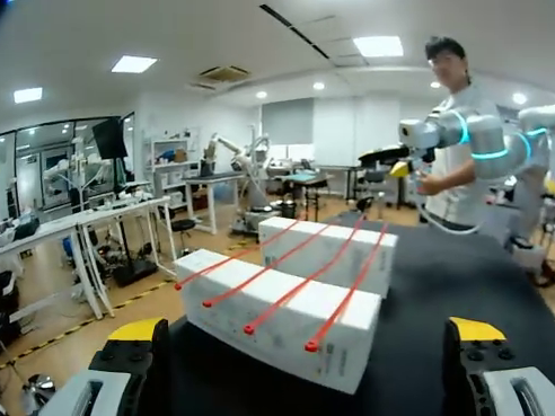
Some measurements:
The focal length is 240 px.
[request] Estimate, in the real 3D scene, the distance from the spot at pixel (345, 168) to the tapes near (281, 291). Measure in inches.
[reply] 191.2 in
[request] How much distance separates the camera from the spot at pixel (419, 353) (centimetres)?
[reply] 24.0 cm
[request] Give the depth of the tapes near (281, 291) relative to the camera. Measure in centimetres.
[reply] 25.0 cm
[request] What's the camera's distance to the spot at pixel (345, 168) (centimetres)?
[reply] 480.5 cm
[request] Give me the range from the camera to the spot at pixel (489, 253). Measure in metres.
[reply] 0.497 m
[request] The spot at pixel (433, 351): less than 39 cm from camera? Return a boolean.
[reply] true
